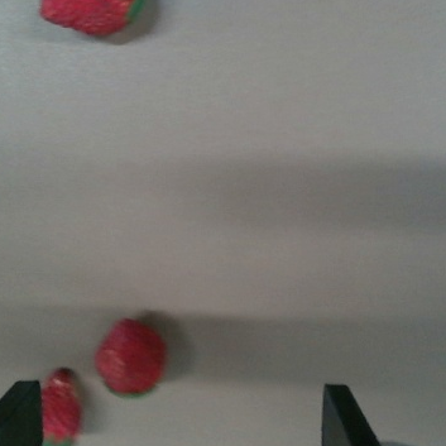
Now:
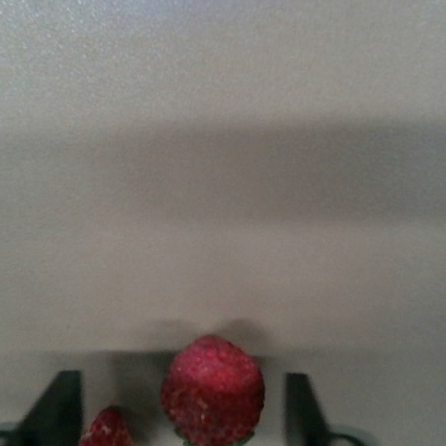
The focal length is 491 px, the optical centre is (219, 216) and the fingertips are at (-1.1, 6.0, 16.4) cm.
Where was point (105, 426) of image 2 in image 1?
[58, 381]
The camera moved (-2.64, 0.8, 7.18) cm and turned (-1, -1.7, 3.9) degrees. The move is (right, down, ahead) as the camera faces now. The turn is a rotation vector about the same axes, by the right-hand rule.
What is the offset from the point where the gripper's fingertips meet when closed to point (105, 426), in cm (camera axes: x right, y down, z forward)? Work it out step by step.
In image 1: (58, 381)
Lens distortion: small
Without the rotation = (58, 381) rotated by (1, 1.7, -3.9) degrees = (86, 380)
Disparity in y = 380 - 426 = -46 px
Pixels from centre = 380 - 216 = 164 px
Depth = (focal length · move down - pixels from centre · move ahead) / disparity = (491 · 0.8 - 164 · 7.18) / (-46) = (392.8 - 1177.52) / (-46) = -784.72 / (-46) = 17.1 cm
Right of the camera = (x - centre x) · depth / focal length = (105 - 219) · 17.1 / 491 = -4.0 cm
Down from the camera = (y - centre y) · depth / focal length = (426 - 216) · 17.1 / 491 = 7.3 cm
Offset = (right, down, depth) - fingertips = (-4.0, 7.3, 17.1) - (-1.1, 6.0, 16.4) = (-2.9, 1.3, 0.7) cm
Between the fingers? maybe
